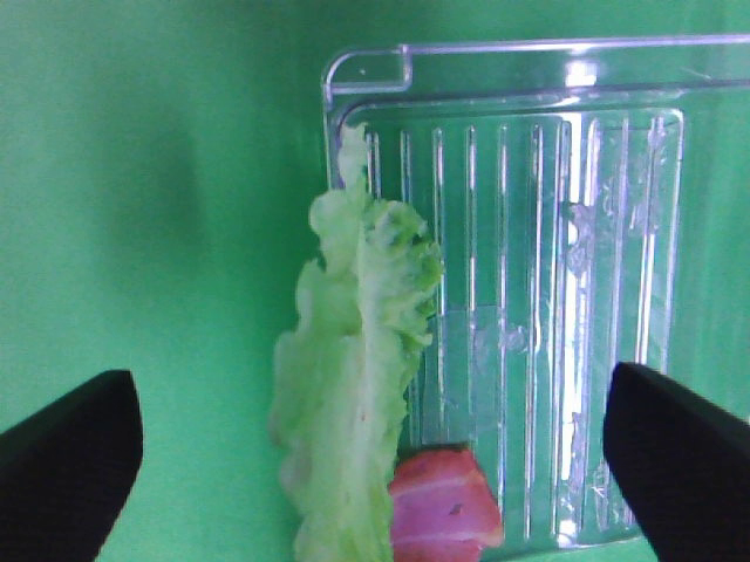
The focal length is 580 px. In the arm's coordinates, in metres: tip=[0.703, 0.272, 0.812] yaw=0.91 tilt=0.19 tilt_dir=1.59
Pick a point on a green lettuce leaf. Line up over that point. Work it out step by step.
Green lettuce leaf: at (345, 368)
Spot straight below the gripper: (371, 405)
Offset right in the image ≈ -0.006 m
Offset up in the image ≈ 0.009 m
Image right, in the arm's axes = (cos(yaw), sin(yaw)) = (cos(0.91), sin(0.91)) = (0.614, 0.790)
Image up, in the arm's axes = (-sin(yaw), cos(yaw)) = (-0.790, 0.614)
Move = offset right × image right + offset up × image up = -0.006 × (0.614, 0.790) + 0.009 × (-0.790, 0.614) = (-0.011, 0.001) m
Target = tip + move = (0.703, 0.272) + (-0.011, 0.001) = (0.692, 0.273) m
Distance to move = √((-0.011)² + 0.001²) = 0.011 m
Already lined up (within 0.02 m)? 0.011 < 0.02, so yes
